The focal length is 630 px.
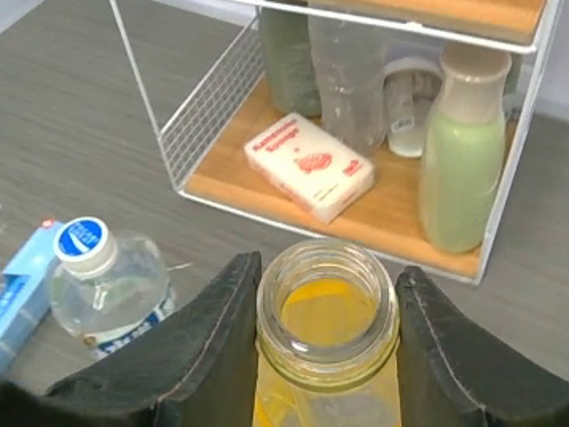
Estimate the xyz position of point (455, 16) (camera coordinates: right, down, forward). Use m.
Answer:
(0.099, -0.114, 0.352)

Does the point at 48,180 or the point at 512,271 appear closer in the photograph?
the point at 512,271

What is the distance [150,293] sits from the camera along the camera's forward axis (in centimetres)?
37.8

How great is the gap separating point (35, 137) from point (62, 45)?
16.4cm

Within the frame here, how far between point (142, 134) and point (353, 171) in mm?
250

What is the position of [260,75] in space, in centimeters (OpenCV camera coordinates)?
(-2.6, -15.5, 70.4)

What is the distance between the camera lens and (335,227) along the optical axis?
56.6 cm

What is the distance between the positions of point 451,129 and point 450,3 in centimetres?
10.6

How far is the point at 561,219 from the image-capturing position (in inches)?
21.93

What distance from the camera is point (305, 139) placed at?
0.596m

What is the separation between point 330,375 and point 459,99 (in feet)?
1.088

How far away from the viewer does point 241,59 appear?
2.154 ft

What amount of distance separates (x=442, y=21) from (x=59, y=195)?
437 millimetres

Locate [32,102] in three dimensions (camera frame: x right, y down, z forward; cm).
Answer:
(-28.7, -12.7, 73.7)

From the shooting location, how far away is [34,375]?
0.525 m

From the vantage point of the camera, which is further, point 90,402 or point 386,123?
point 386,123

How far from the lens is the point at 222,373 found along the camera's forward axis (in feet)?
0.314

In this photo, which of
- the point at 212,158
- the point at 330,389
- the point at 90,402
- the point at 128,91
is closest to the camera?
the point at 90,402

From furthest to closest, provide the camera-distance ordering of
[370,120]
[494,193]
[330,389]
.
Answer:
[370,120] > [494,193] > [330,389]

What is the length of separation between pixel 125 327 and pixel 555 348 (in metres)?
0.330

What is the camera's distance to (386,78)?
0.592 m

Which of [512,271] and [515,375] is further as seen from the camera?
[512,271]

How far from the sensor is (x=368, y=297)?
5.44 inches
